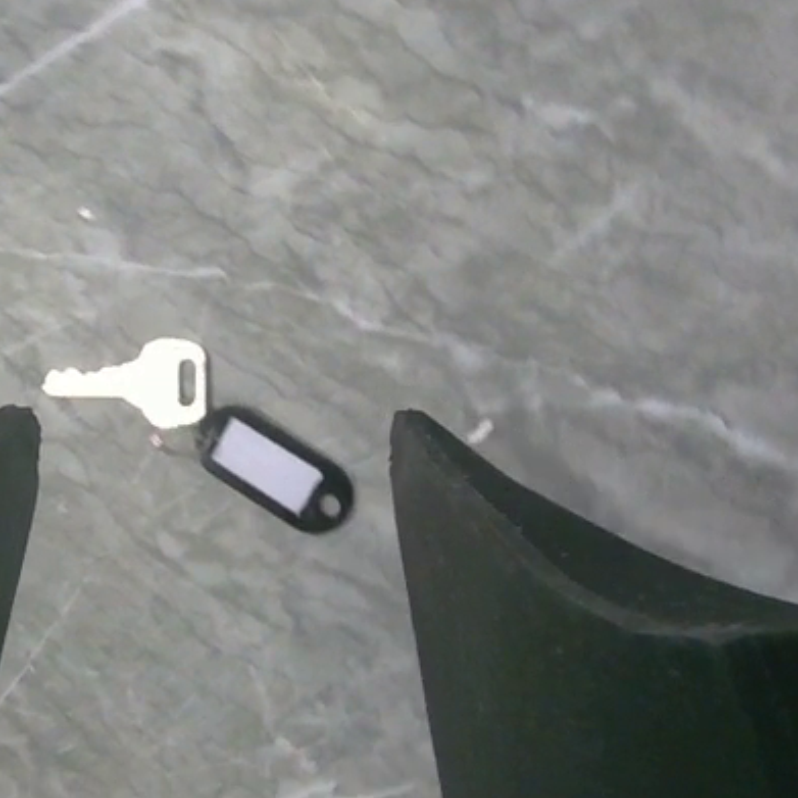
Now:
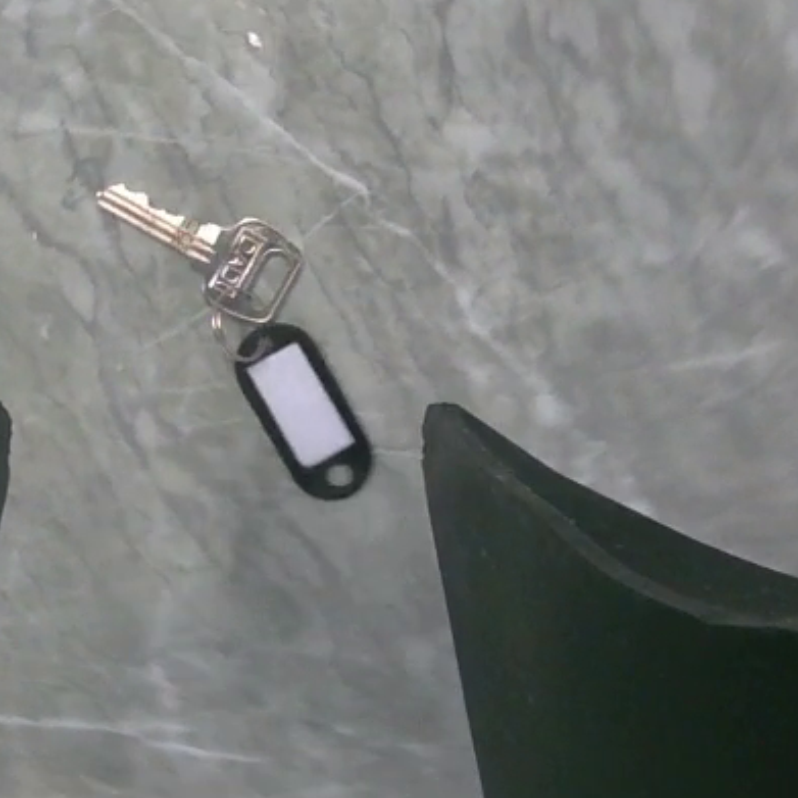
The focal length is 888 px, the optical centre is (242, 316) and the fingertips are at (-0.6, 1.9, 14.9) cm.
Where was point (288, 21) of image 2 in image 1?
[100, 185]
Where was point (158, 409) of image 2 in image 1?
[168, 524]
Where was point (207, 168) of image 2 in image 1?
[105, 325]
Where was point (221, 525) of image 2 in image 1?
[265, 590]
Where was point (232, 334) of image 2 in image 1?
[187, 438]
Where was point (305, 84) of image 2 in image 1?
[136, 222]
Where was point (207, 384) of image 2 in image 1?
[191, 486]
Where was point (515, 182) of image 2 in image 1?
[328, 194]
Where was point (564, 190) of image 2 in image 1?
[370, 177]
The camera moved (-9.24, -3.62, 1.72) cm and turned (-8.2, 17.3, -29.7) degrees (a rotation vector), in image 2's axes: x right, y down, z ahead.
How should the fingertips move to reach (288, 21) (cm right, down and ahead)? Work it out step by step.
Same point in image 1: (100, 185)
Lens distortion: small
Without the rotation = (100, 185) rotated by (8.2, -17.3, 29.7) degrees = (-63, -96)
Disparity in x = -63 - 288 = -351 px
Pixels from centre = -63 - 242 = -305 px
Depth = (focal length * move right - pixels from centre * move ahead) / disparity = (888 * (-9.24) - (-305) * 1.72) / (-351) = (-8205.12 - (-524.6)) / (-351) = -7680.52 / (-351) = 21.9 cm
Right of the camera = (x - centre x) * depth / focal length = (288 - 242) * 21.9 / 888 = 1.1 cm
Down from the camera = (y - centre y) * depth / focal length = (21 - 316) * 21.9 / 888 = -7.3 cm
Offset = (right, down, depth) - fingertips = (1.1, -7.3, 21.9) - (-0.6, 1.9, 14.9) = (1.7, -9.2, 7.0) cm
Would closing now pinch that exact spot? no
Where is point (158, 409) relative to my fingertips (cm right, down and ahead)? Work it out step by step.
Same point in image 1: (168, 524)
Lens distortion: small
Without the rotation = (168, 524) rotated by (8.2, -17.3, 29.7) degrees = (-172, 271)
Disparity in x = -172 - 158 = -330 px
Pixels from centre = -172 - 242 = -414 px
Depth = (focal length * move right - pixels from centre * move ahead) / disparity = (888 * (-9.24) - (-414) * 1.72) / (-330) = (-8205.12 - (-712.08)) / (-330) = -7493.04 / (-330) = 22.7 cm
Right of the camera = (x - centre x) * depth / focal length = (158 - 242) * 22.7 / 888 = -2.1 cm
Down from the camera = (y - centre y) * depth / focal length = (409 - 316) * 22.7 / 888 = 2.4 cm
Offset = (right, down, depth) - fingertips = (-2.1, 2.4, 22.7) - (-0.6, 1.9, 14.9) = (-1.5, 0.5, 7.8) cm
Would closing now pinch that exact spot? no
